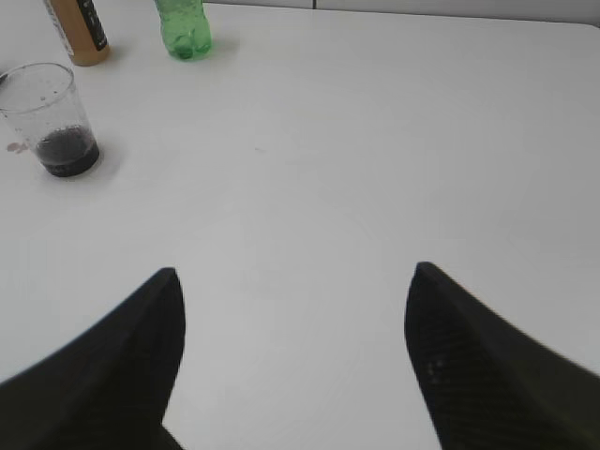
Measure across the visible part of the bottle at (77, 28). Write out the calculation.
Real size ~ 4.9 cm
Edge pixels: (60, 36), (99, 20)
Size in pixels = sqrt((99 - 60)**2 + (36 - 20)**2) = 42 px
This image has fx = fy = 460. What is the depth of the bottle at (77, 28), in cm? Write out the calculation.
Distance from the camera = focal length * real size / size in pixels = 460 * 4.9 / 42 = 53.7 cm
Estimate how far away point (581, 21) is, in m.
0.62
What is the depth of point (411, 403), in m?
0.32
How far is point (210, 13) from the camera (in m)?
0.65
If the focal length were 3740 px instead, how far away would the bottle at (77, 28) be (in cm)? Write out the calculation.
Distance from the camera = focal length * real size / size in pixels = 3740 * 4.9 / 42 = 436.3 cm
